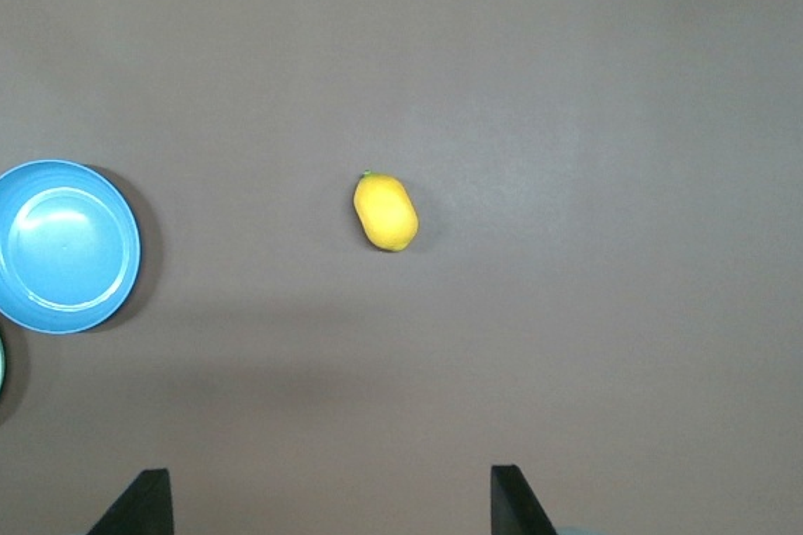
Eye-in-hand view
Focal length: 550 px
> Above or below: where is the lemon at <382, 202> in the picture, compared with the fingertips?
In the picture, the lemon at <382, 202> is above the fingertips.
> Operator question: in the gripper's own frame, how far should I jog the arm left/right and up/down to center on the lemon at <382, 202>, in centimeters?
To line the gripper up with the lemon at <382, 202> in its own frame, it should move 2.9 cm to the right and 8.8 cm up.
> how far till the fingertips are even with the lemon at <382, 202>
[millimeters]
419 mm ahead.
